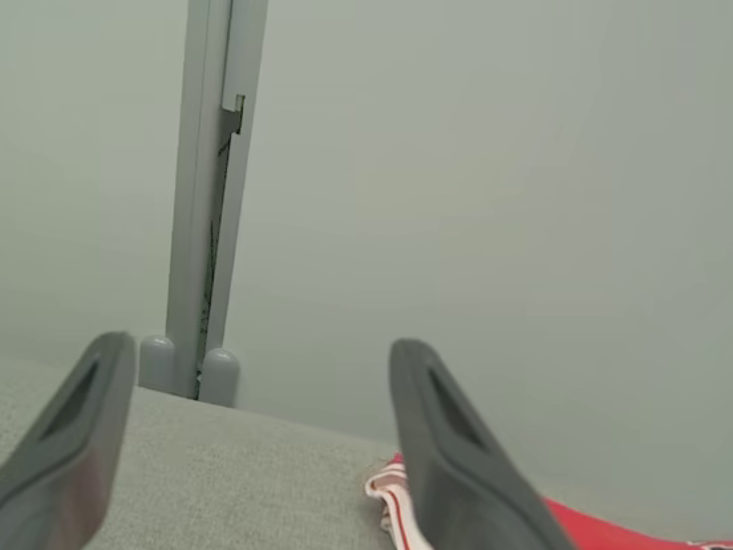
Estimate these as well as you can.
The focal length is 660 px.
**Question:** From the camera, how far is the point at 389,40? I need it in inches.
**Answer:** 21.7 in

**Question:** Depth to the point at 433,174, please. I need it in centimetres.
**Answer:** 58.8 cm

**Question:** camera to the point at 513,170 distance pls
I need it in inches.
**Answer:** 23.0 in

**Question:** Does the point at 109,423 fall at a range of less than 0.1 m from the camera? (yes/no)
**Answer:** Yes

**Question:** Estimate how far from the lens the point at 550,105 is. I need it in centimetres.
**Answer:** 56.3 cm

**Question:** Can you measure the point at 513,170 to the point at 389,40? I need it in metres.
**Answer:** 0.151 m

